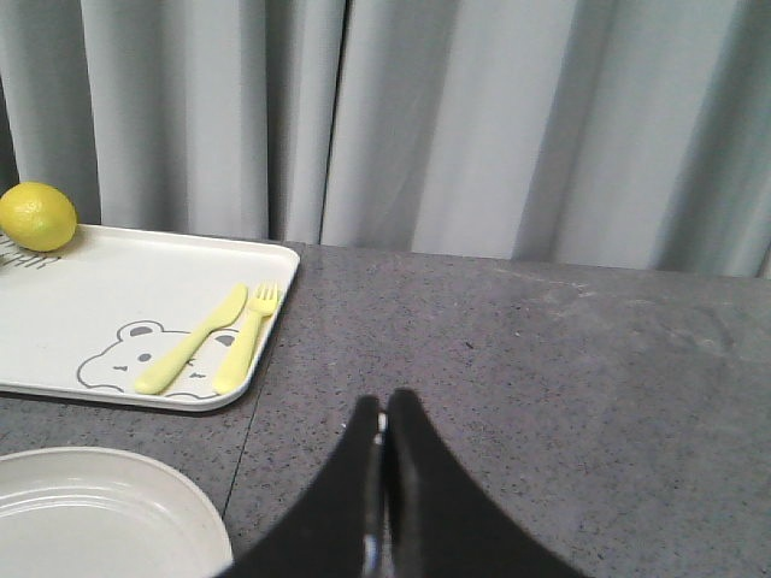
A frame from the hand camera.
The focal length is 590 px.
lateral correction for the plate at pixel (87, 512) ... left
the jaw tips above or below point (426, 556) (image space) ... above
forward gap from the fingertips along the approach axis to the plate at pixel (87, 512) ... 164 millimetres
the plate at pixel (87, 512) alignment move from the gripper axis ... left: 166 millimetres, down: 167 millimetres
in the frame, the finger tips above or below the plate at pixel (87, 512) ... above
